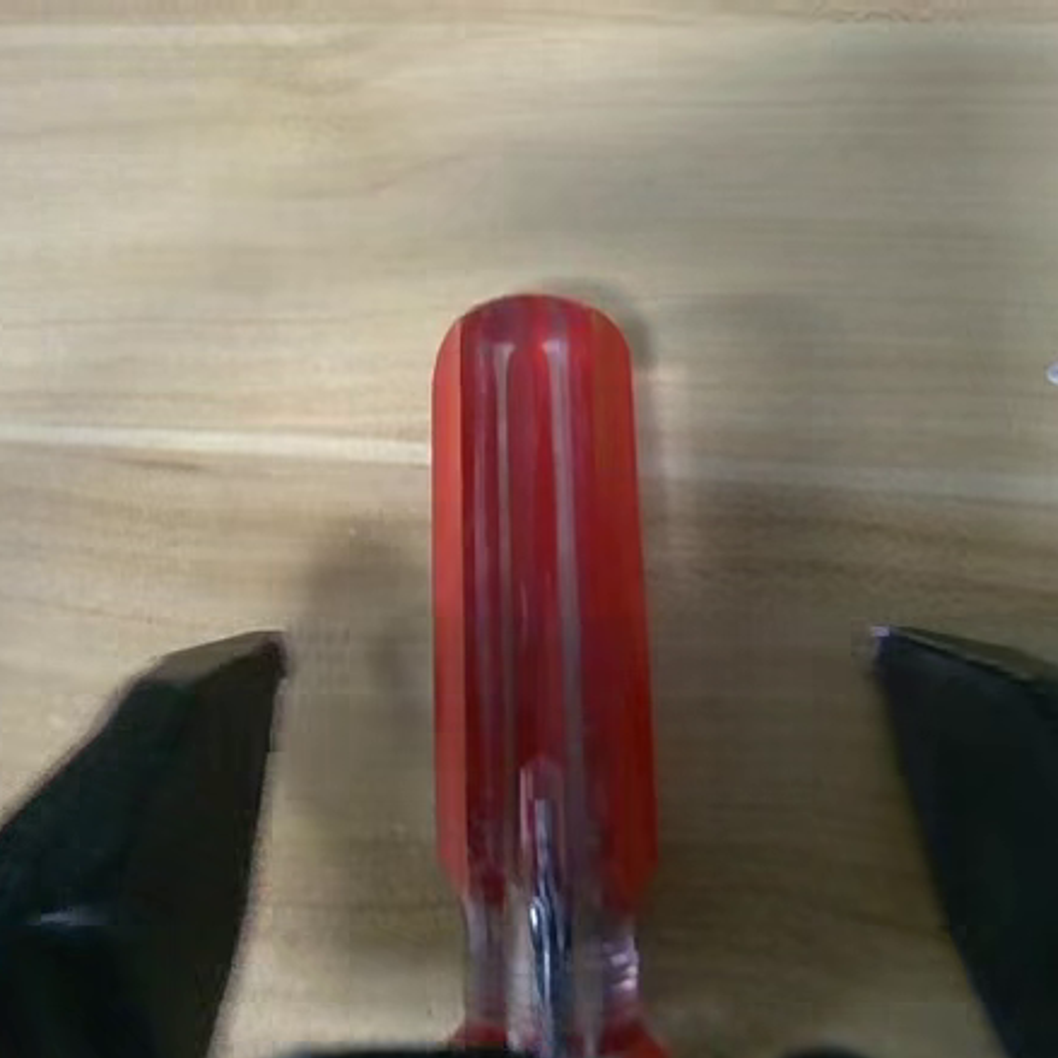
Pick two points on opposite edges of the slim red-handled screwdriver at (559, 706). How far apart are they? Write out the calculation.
Real span ≈ 2.4 cm
Endpoints: (435, 711), (651, 703)
Span in pixels = √((651 − 435)² + (711 − 703)²) = 216 px
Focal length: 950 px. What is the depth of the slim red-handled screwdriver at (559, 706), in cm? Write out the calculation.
Distance from the camera = focal length × real span / span in pixels = 950 × 2.4 / 216 = 10.6 cm
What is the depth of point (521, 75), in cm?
13.5
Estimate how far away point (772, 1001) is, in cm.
9.8
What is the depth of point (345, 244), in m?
0.132
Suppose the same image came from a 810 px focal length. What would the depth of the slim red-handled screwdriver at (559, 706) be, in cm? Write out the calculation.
Distance from the camera = focal length × real span / span in pixels = 810 × 2.4 / 216 = 9.0 cm
